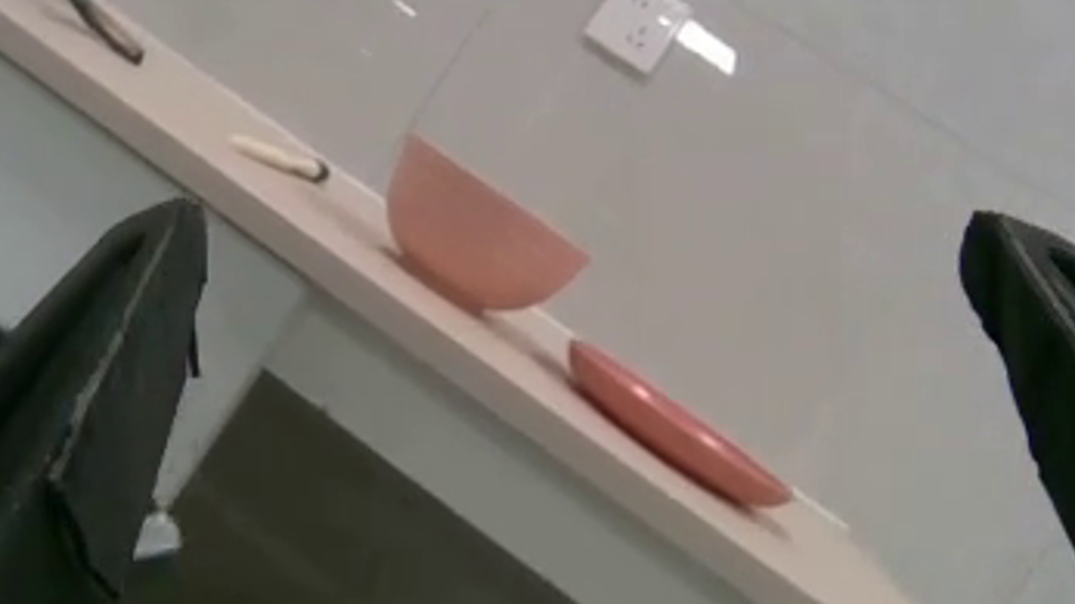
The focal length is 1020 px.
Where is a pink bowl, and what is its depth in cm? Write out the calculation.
Position in the image: (481, 249)
Edge pixels: (392, 190), (549, 296)
Size in the image = sqrt((549 - 392)**2 + (296 - 190)**2) = 189 px
True size ~ 12.0 cm
Distance from the camera = focal length * true size / size in the image = 1020 * 12.0 / 189 = 64.8 cm
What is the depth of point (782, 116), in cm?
105.1
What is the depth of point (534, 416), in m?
0.495
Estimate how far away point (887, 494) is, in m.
1.021
